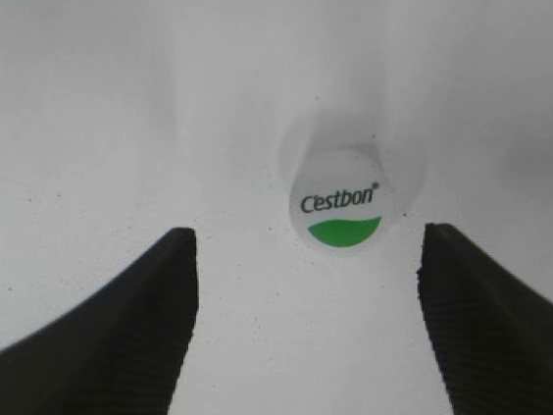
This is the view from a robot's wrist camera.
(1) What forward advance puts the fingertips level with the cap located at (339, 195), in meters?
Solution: 0.011 meters
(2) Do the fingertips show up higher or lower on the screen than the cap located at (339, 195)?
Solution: lower
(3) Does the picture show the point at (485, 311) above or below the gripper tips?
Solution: below
